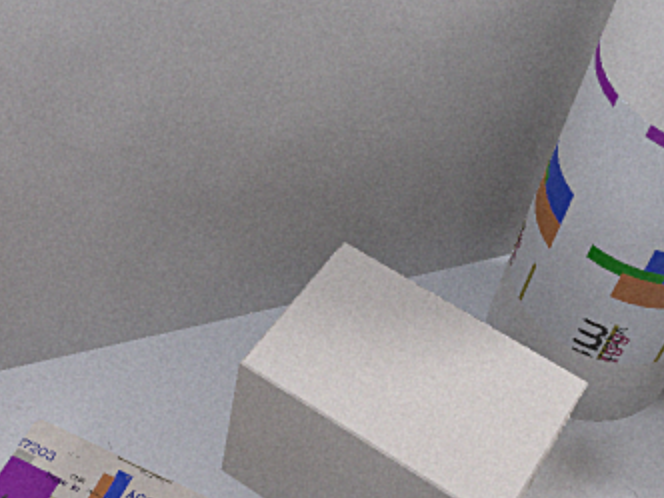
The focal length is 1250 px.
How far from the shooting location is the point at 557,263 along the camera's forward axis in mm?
447

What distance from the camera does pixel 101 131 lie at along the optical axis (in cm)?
38.8

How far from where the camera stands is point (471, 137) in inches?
18.35

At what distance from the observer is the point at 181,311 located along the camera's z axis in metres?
0.482

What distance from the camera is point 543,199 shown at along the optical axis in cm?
45.0

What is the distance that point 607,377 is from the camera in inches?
18.54

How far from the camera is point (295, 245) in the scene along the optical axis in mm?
477

